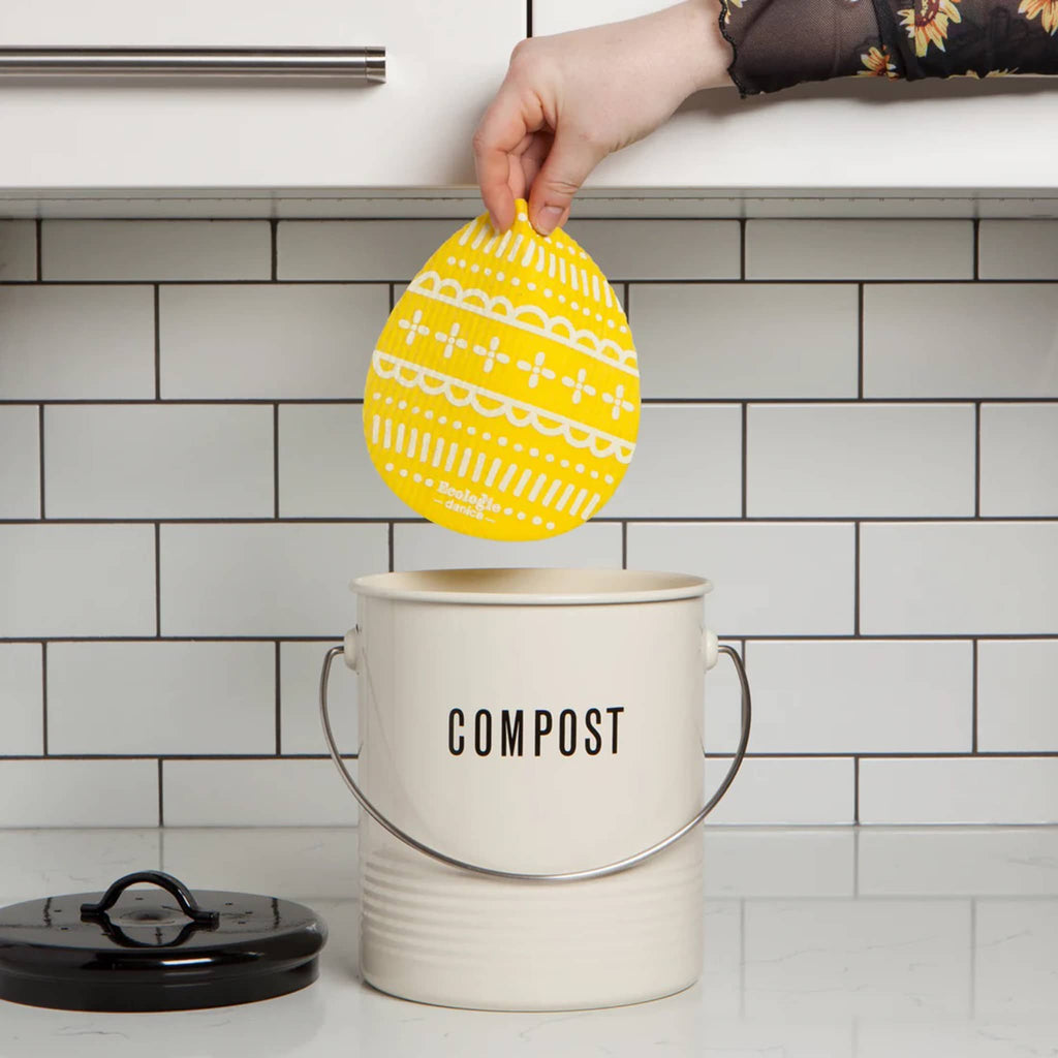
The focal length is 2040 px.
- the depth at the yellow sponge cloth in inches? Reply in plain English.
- The distance between the lens and the yellow sponge cloth is 45.0 inches.
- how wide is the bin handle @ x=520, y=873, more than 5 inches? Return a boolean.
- True
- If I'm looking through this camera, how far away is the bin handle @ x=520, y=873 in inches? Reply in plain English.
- The bin handle @ x=520, y=873 sits 43.5 inches from the camera.
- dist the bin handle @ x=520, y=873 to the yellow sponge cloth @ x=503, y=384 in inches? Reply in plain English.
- Between the bin handle @ x=520, y=873 and the yellow sponge cloth @ x=503, y=384, the distance is 10.6 inches.
